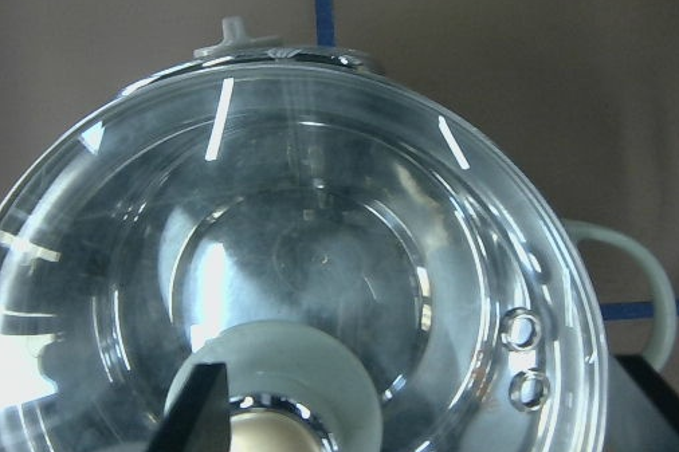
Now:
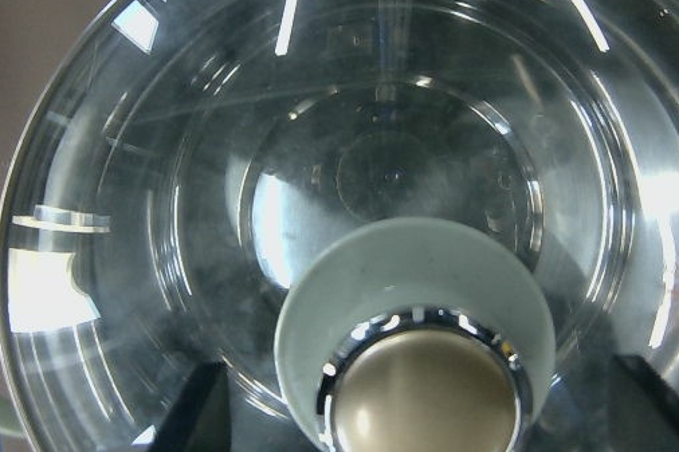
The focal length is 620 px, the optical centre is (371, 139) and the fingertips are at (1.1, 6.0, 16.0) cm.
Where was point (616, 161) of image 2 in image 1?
[489, 255]
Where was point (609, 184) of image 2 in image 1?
[485, 274]
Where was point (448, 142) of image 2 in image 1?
[349, 236]
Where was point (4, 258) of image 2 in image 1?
out of view
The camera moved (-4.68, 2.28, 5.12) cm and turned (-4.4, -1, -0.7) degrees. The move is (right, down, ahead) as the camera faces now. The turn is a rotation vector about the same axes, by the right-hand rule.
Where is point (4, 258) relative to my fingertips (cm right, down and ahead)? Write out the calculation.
Match in image 1: out of view, so can't triangulate
Estimated depth ≈ 18.5 cm
Right of the camera = (x − centre x) × depth ÷ focal length = (4 − 371) × 18.5 ÷ 620 = -11.0 cm
Down from the camera = (y − centre y) × depth ÷ focal length = (258 − 139) × 18.5 ÷ 620 = 3.6 cm
Offset = (right, down, depth) − fingertips = (-11.0, 3.6, 18.5) − (1.1, 6.0, 16.0) = (-12.1, -2.4, 2.5) cm
Between the fingers? no
